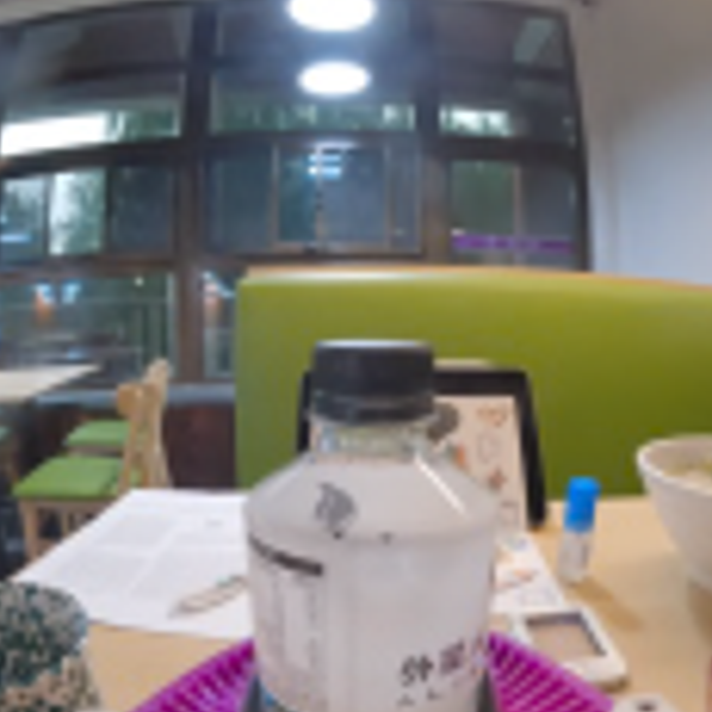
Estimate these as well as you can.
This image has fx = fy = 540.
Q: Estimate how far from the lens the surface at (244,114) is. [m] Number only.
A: 2.78
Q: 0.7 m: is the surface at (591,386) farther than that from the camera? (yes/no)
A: Yes.
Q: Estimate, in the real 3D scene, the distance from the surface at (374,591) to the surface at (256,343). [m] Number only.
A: 1.18
